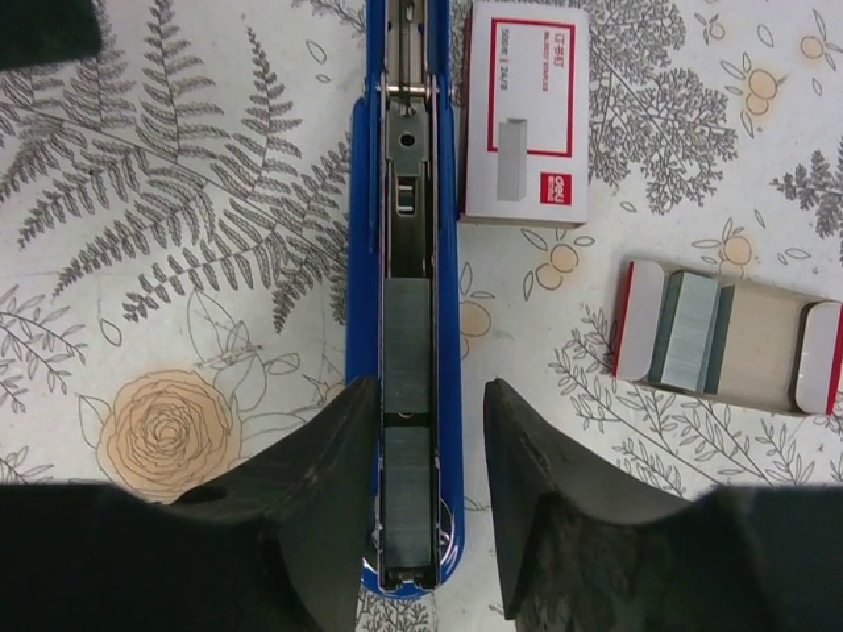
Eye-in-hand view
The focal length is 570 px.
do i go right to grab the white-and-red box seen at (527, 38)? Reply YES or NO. YES
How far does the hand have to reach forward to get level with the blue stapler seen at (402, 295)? 2.1 centimetres
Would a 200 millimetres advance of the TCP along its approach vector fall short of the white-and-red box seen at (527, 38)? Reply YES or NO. NO
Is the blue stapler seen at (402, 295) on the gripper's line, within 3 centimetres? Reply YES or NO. YES
